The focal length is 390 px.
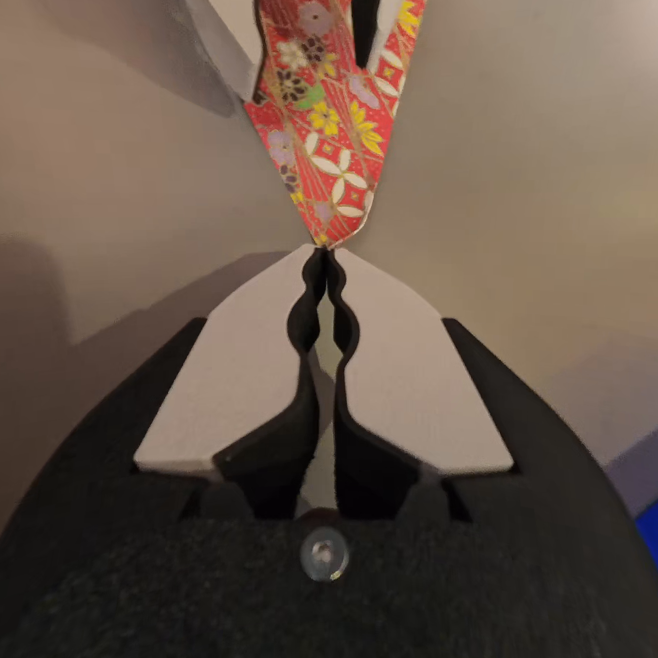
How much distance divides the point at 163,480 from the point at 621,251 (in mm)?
231

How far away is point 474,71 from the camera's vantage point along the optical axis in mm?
174

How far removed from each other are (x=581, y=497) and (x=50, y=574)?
0.075 metres

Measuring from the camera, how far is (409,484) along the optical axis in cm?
6.9

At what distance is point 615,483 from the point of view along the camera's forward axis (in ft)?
0.659

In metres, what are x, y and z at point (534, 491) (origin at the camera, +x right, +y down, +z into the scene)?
(0.032, 0.024, 0.064)

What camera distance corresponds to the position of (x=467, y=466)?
67 mm

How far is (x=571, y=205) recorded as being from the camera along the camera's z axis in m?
0.190

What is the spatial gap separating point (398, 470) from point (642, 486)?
205 mm

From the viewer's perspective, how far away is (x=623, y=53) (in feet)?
0.639

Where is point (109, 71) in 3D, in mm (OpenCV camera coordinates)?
(-83, -98, 137)

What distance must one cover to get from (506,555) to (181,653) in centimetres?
3.9

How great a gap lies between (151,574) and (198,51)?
0.563 feet

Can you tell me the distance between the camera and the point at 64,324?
0.456ft

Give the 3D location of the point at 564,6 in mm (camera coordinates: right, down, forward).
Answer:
(123, -169, 184)

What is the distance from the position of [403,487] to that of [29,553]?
55 mm

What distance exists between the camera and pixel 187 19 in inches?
5.58

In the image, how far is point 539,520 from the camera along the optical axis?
0.198ft
